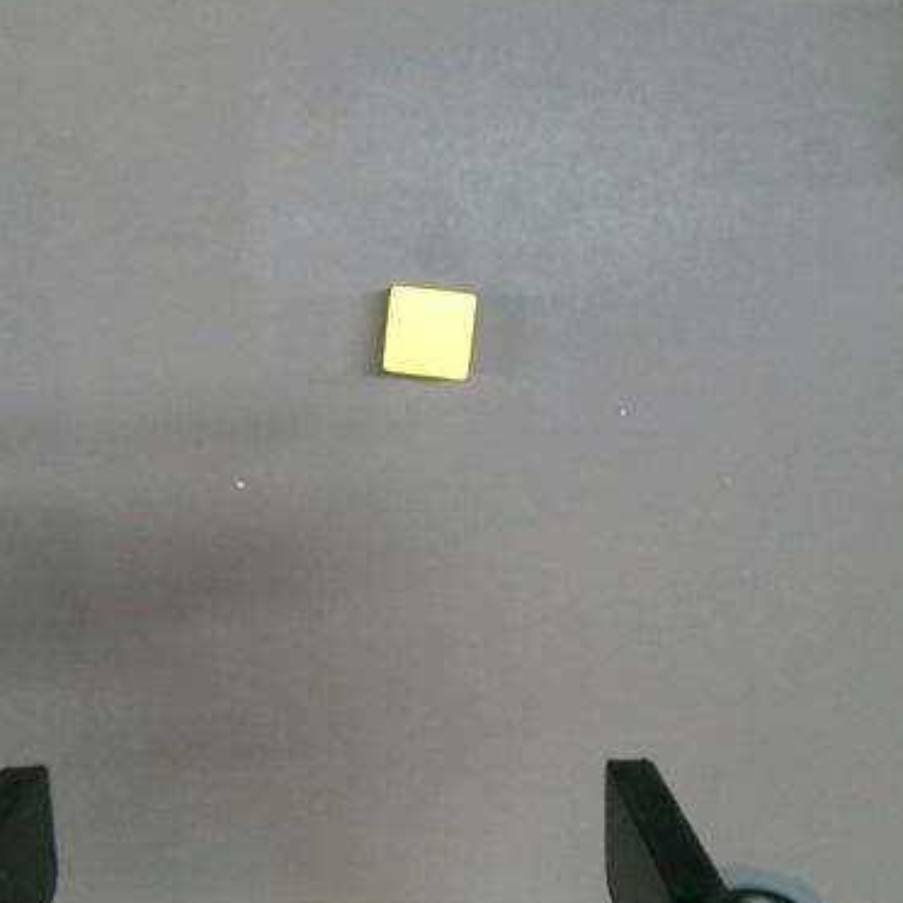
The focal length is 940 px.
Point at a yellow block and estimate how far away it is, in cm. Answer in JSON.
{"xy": [426, 319], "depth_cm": 54.3}
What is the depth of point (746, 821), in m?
0.631
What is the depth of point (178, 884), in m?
0.640
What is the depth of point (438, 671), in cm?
61.6
